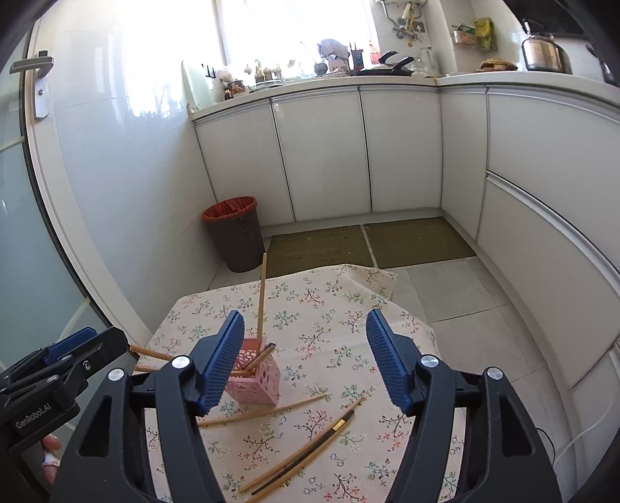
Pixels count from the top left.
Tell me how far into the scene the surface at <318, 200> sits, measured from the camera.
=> About 119.0 cm from the camera.
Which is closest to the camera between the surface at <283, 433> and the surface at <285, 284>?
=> The closer one is the surface at <283, 433>.
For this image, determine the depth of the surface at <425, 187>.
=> Looks like 110.3 cm.
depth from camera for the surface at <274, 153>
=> Maybe 105.4 cm.
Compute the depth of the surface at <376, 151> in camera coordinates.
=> I'd estimate 102.3 cm.
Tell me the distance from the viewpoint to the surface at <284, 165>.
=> The camera is 109.0 cm from the surface at <284, 165>.
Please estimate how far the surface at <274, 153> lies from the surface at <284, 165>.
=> ~8.0 cm
